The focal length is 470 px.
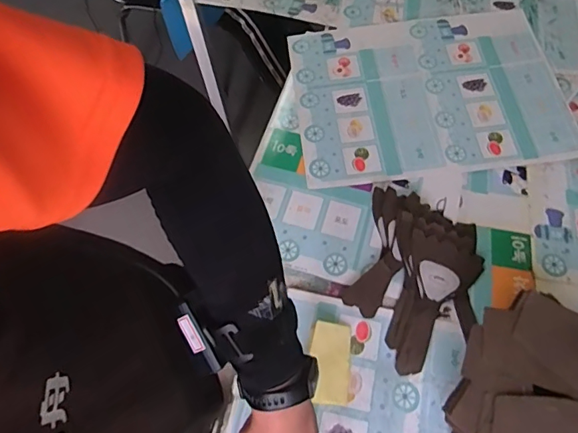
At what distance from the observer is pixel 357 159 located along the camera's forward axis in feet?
2.85

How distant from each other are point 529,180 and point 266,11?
67.8 centimetres

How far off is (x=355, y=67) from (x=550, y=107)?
0.40 metres

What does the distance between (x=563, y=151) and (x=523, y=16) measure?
352 mm

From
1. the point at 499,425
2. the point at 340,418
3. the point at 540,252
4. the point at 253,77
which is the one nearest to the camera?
the point at 499,425

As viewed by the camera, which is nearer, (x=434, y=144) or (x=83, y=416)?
(x=83, y=416)

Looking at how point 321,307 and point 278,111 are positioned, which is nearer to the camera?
point 321,307

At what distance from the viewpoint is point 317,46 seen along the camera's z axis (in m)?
0.99

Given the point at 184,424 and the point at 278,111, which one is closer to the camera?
the point at 184,424

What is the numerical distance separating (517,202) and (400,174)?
21.1 cm

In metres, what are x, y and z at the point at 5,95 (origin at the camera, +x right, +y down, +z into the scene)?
(-0.104, -0.045, 0.173)

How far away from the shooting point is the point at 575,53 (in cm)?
94.9

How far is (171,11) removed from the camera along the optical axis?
3.832 feet

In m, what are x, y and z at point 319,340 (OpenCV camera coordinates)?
(0.047, 0.182, 0.718)

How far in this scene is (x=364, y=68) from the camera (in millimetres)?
954

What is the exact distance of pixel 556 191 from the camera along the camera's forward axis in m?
0.83

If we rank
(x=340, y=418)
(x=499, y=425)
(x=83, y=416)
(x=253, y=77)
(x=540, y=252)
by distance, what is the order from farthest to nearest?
(x=253, y=77)
(x=540, y=252)
(x=340, y=418)
(x=499, y=425)
(x=83, y=416)

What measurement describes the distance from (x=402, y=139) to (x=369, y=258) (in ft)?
0.82

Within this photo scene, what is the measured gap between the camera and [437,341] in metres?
0.73

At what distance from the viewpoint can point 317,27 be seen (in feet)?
3.32

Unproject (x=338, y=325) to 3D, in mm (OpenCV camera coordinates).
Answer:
(78, 165, 736)

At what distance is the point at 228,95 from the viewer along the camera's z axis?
71.11 inches

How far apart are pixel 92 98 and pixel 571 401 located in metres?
0.63
